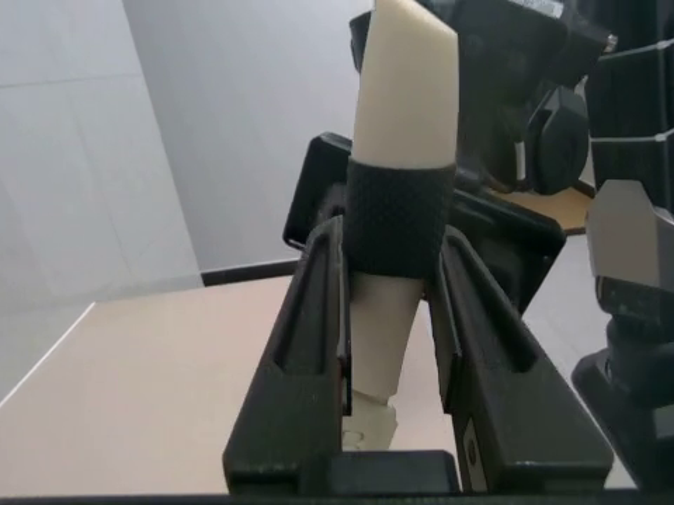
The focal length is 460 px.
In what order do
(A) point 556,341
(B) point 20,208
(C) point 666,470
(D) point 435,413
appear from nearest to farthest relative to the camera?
(C) point 666,470
(D) point 435,413
(B) point 20,208
(A) point 556,341

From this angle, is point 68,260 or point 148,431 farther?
point 68,260

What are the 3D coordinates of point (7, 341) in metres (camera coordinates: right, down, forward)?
(-0.498, 0.135, 0.700)

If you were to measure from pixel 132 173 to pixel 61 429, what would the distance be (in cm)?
76.7

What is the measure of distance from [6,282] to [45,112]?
339 mm

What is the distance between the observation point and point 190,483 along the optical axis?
0.486 metres

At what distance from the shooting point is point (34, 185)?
80.6 cm

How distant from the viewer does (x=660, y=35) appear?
1.100 feet

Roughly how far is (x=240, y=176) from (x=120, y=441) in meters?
1.729

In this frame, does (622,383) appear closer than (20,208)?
Yes

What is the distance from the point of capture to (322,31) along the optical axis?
6.429 ft

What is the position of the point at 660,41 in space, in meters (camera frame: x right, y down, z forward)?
(0.246, -0.161, 0.336)

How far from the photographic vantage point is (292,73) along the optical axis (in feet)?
6.619

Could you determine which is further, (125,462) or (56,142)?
(56,142)

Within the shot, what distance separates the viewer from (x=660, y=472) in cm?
40.1

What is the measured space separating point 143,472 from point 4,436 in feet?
0.747

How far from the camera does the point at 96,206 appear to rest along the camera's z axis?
3.315 ft

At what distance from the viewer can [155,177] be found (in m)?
1.354

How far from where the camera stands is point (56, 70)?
0.911 metres

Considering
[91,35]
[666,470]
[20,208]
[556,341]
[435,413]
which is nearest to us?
[666,470]

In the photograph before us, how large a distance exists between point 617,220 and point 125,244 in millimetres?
1053

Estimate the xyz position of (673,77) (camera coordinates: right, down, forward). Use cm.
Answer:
(26.3, -13.7, 34.5)

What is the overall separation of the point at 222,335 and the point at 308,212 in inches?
22.93
